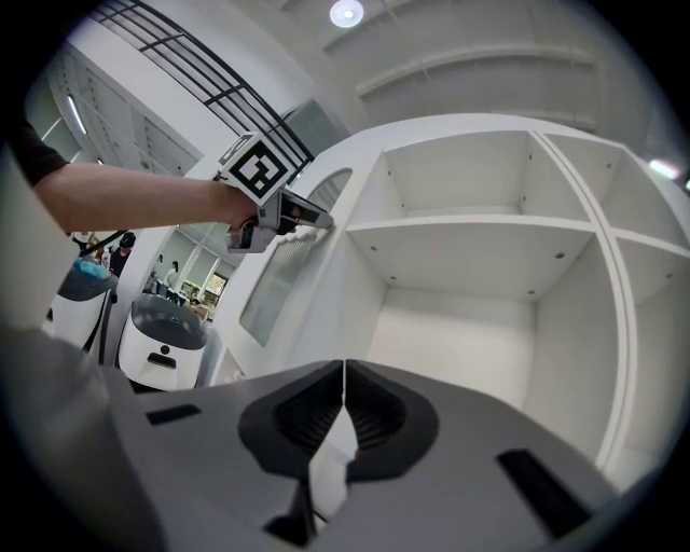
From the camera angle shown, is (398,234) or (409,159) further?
(409,159)

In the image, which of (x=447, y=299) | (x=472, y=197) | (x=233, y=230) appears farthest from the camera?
(x=472, y=197)

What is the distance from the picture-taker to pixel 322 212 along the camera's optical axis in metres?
0.265

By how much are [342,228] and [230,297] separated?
1.533m

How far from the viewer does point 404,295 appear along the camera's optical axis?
426mm

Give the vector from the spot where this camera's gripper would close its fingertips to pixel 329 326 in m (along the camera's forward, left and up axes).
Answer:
(0.177, 0.024, -0.034)

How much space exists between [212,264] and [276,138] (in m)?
5.623

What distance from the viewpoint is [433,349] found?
32.5 cm

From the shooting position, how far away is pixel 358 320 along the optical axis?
14.02 inches

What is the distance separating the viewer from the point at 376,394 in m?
0.070

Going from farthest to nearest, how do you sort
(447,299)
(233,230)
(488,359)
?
(447,299)
(488,359)
(233,230)

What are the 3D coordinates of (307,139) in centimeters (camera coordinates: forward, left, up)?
(287.8, 84.4, 300.7)

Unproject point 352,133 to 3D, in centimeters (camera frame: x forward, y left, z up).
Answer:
(255.6, -10.6, 280.8)

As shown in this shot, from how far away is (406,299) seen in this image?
0.419m

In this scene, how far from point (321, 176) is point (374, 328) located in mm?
1544

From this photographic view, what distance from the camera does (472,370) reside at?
0.259 meters

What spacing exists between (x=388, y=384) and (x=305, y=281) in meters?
0.225

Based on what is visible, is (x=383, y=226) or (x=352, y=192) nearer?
(x=383, y=226)

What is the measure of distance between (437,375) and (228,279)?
783.1 cm

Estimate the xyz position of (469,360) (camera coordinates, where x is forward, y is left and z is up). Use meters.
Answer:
(0.273, -0.259, -0.175)

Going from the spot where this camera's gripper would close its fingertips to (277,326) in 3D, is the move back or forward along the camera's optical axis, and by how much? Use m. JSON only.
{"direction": "forward", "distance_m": 0.150}

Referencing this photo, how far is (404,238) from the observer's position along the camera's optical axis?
10.11 inches

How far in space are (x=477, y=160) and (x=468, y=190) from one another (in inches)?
4.02

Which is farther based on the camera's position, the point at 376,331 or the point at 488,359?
the point at 376,331

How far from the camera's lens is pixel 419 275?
0.344m

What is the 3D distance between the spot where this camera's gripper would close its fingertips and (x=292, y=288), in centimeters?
19.7

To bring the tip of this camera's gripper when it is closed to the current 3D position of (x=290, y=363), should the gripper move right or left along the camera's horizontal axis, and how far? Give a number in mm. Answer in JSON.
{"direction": "left", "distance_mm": 77}
